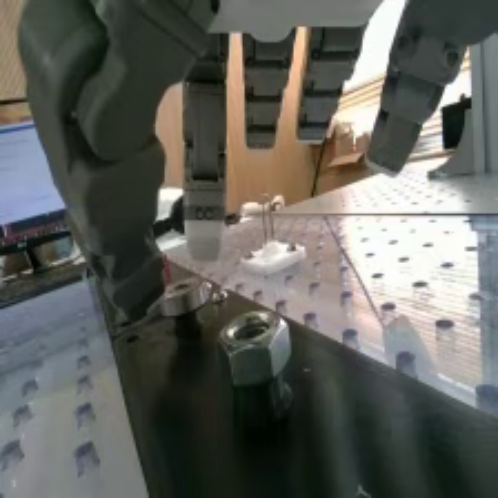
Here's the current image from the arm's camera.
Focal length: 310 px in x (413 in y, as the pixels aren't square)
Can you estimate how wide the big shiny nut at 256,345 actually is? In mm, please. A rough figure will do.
18 mm
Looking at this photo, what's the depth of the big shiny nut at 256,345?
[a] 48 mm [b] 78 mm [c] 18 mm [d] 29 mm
b
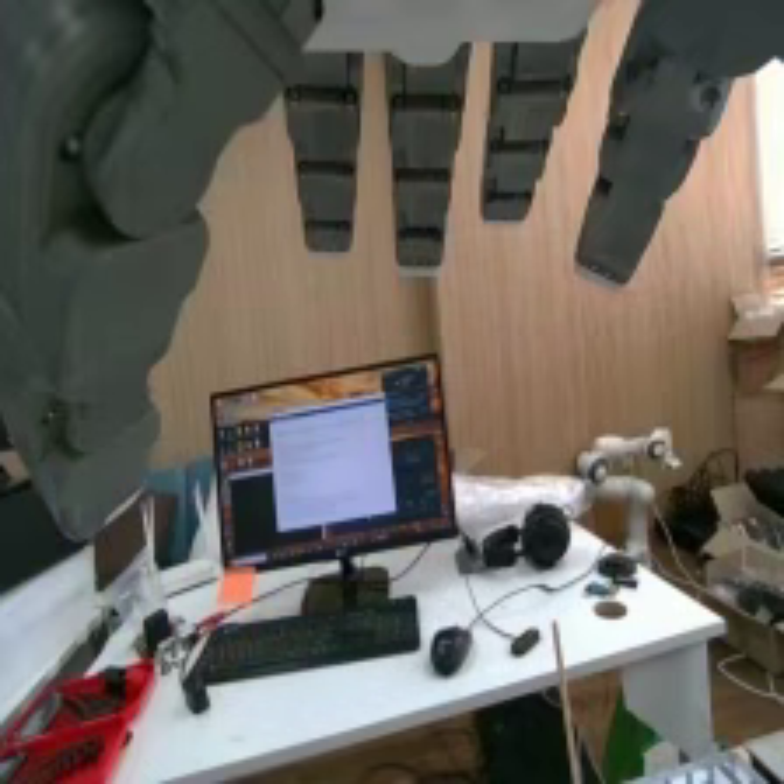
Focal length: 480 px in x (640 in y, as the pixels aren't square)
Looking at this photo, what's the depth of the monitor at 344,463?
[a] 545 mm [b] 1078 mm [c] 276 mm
b
